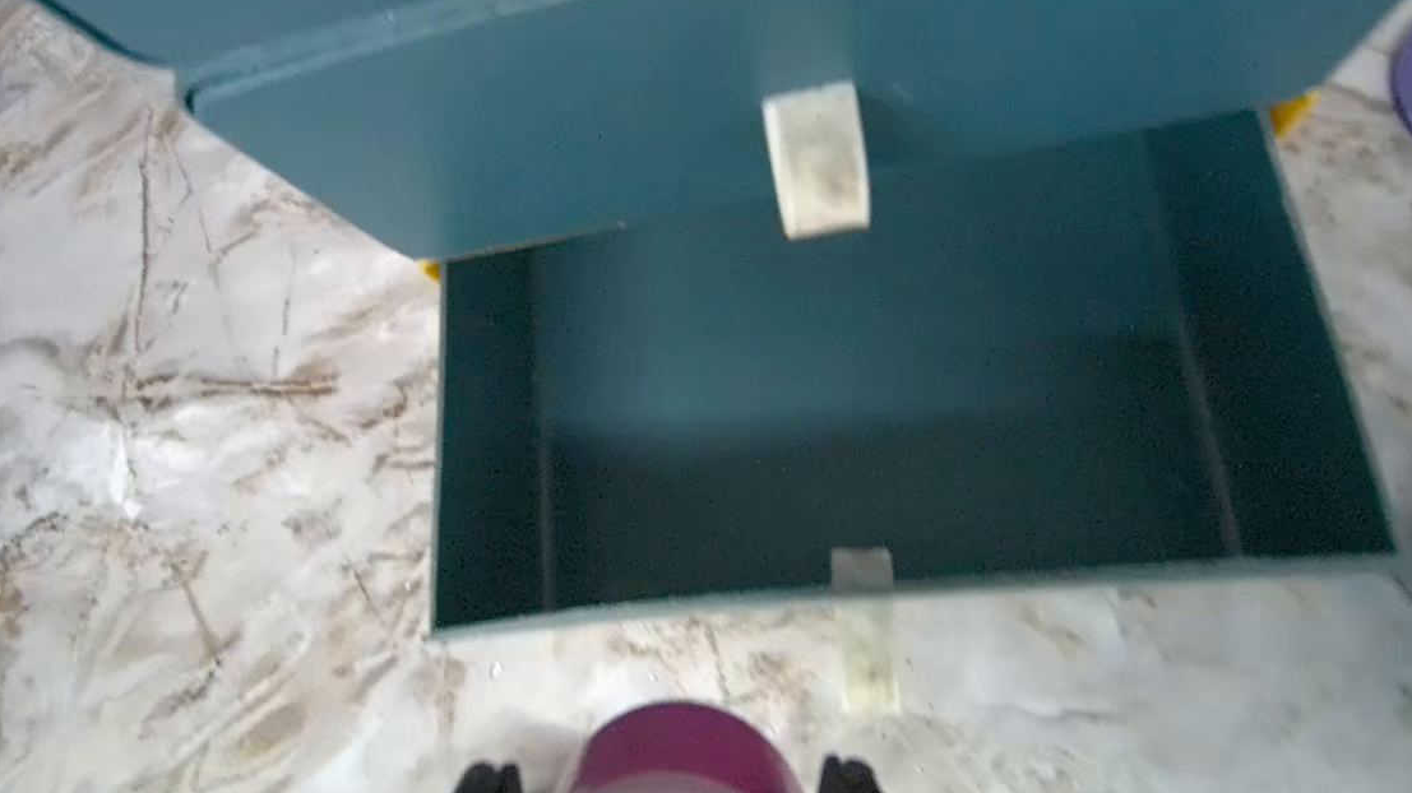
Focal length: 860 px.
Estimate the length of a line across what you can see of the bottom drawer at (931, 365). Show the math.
Physical span ≈ 19.0 cm
Opposite edges: (441, 396), (1332, 340)
Apparent span = √((1332 − 441)² + (396 − 340)²) = 893 px
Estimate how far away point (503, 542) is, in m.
0.22
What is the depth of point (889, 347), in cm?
24.2
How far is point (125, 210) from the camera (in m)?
0.32
